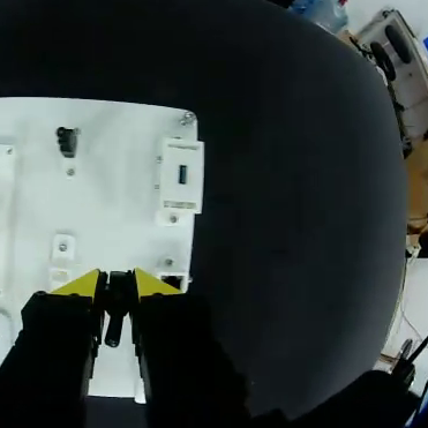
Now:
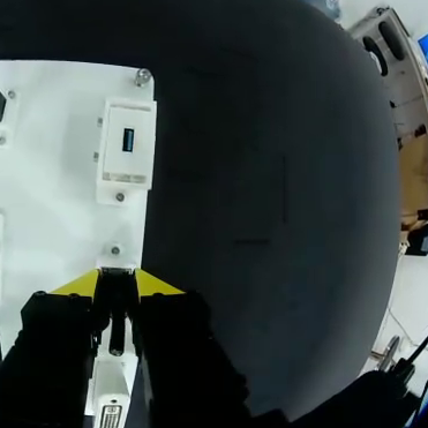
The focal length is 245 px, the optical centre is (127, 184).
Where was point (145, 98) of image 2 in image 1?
[191, 136]
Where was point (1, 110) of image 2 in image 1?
[75, 147]
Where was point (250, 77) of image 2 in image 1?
[273, 110]
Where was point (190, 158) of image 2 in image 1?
[226, 185]
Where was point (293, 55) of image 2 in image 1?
[309, 84]
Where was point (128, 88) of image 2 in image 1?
[176, 127]
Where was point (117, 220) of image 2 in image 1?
[170, 238]
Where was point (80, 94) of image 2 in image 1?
[136, 133]
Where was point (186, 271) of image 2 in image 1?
[223, 280]
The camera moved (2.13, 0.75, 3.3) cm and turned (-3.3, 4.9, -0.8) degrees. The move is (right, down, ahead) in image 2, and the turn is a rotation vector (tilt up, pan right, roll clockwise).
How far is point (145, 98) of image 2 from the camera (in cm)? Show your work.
Match in image 1: (191, 136)
Lens distortion: too large to triangulate
Estimated depth ≈ 14.5 cm
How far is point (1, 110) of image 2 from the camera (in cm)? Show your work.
Match in image 1: (75, 147)
Lens distortion: too large to triangulate
Estimated depth ≈ 12.4 cm
